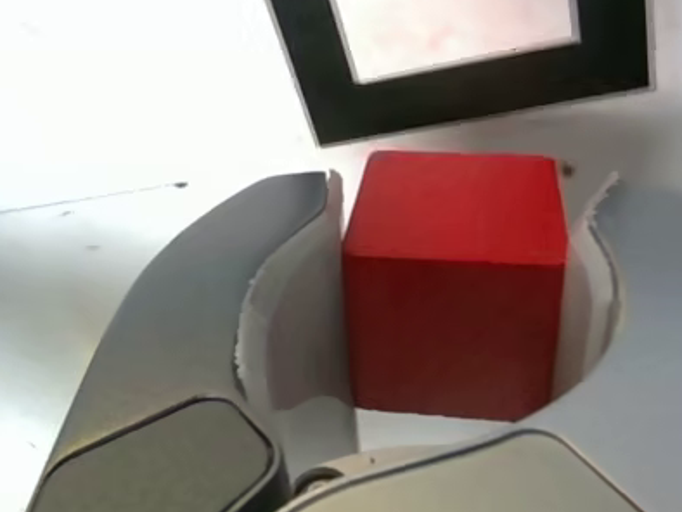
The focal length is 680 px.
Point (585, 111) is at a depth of 18.8 cm.
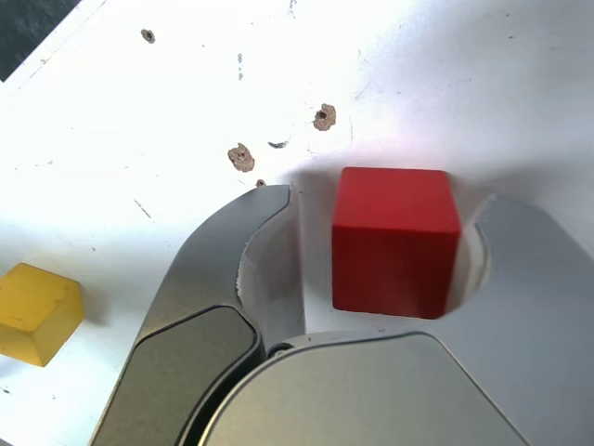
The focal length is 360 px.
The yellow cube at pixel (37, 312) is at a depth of 20.7 cm.
